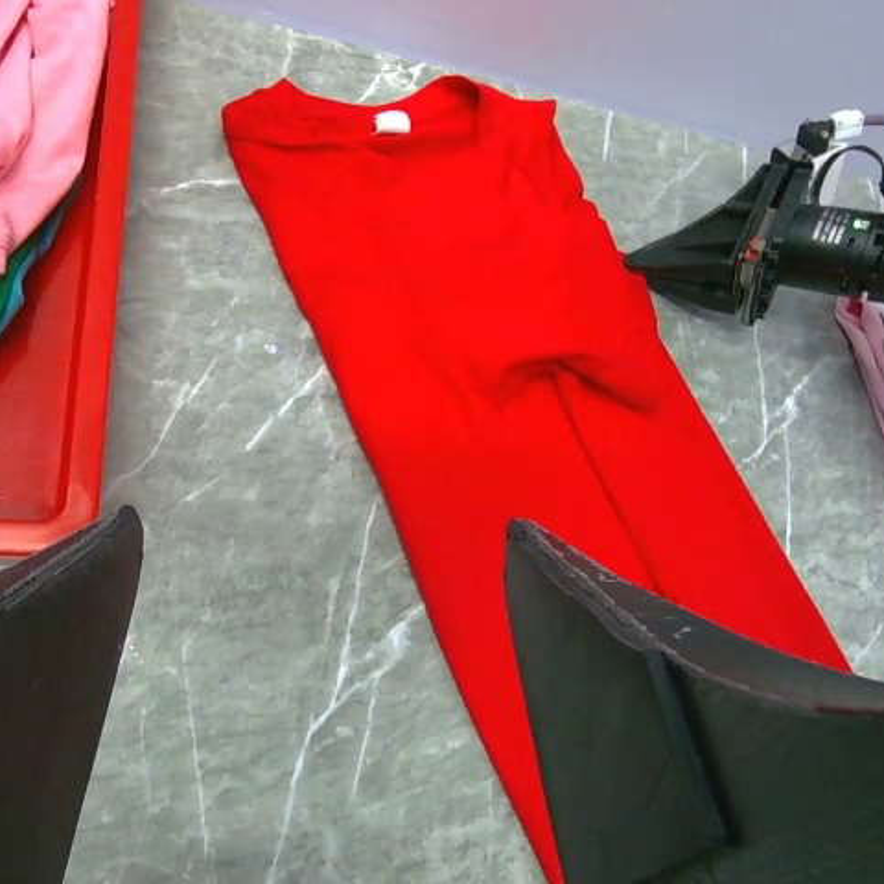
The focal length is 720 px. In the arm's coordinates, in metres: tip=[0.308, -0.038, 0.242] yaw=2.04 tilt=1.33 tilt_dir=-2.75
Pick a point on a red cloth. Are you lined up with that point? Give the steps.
Red cloth: pixel (509, 382)
Where the gripper would land if it went straight down: (186, 672)
Gap right in the image ≈ 0.179 m
Gap up in the image ≈ 0.185 m
Image right, in the arm's axes = (cos(yaw), sin(yaw)) = (cos(2.04), sin(2.04)) = (-0.452, 0.892)
Image up, in the arm's axes = (-sin(yaw), cos(yaw)) = (-0.892, -0.452)
Move = gap right * image right + gap up * image up = 0.179 * (-0.452, 0.892) + 0.185 * (-0.892, -0.452) = (-0.246, 0.076) m
New position = tip + move = (0.308, -0.038) + (-0.246, 0.076) = (0.062, 0.038) m
Distance to move = sqrt((-0.246)^2 + 0.076^2) = 0.257 m
Lined up (within 0.02 m)? 0.257 >= 0.02, so no
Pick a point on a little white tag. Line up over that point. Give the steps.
Little white tag: pixel (391, 120)
Where the gripper would land if it went straight down: (186, 672)
Gap right in the image ≈ 0.096 m
Gap up in the image ≈ 0.376 m
Image right, in the arm's axes = (cos(yaw), sin(yaw)) = (cos(2.04), sin(2.04)) = (-0.452, 0.892)
Image up, in the arm's axes = (-sin(yaw), cos(yaw)) = (-0.892, -0.452)
Move = gap right * image right + gap up * image up = 0.096 * (-0.452, 0.892) + 0.376 * (-0.892, -0.452) = (-0.379, -0.084) m
New position = tip + move = (0.308, -0.038) + (-0.379, -0.084) = (-0.071, -0.122) m
Distance to move = sqrt((-0.379)^2 + (-0.084)^2) = 0.388 m
Lined up to begin with (within 0.02 m)? 0.388 >= 0.02, so no
